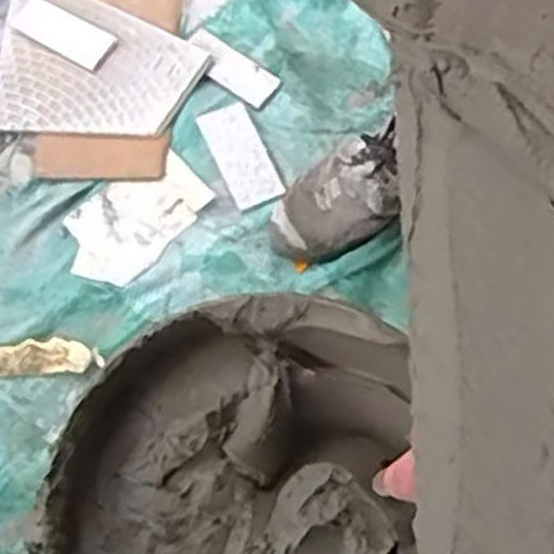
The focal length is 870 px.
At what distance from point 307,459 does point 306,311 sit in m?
0.13

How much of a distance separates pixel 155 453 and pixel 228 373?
8.2cm

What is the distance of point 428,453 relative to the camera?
0.29 meters

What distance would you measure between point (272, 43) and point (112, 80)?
0.21m

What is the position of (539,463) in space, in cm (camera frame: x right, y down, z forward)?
(7.9, 5.6, 26.3)

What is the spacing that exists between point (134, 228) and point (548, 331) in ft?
2.74

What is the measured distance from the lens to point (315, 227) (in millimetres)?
1005

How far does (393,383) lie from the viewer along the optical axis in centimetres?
68.0

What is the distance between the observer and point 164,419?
0.66 m

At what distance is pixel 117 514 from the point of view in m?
0.63

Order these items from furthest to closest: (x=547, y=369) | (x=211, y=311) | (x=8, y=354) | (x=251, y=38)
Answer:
(x=251, y=38) → (x=8, y=354) → (x=211, y=311) → (x=547, y=369)

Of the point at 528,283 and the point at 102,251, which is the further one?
the point at 102,251

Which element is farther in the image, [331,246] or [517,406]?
[331,246]

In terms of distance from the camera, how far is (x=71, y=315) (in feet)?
3.31

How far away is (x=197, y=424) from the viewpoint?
0.66m

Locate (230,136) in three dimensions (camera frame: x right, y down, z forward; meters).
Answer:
(-0.059, -0.177, 1.106)

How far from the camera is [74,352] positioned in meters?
0.98

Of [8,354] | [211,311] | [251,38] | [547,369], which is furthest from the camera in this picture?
[251,38]

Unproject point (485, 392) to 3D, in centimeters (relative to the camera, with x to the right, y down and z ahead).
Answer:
(6.6, 3.7, 27.8)

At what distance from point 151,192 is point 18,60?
0.886 feet

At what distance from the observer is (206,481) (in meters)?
0.65

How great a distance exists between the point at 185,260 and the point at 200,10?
36.1 centimetres

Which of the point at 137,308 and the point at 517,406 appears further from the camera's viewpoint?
the point at 137,308
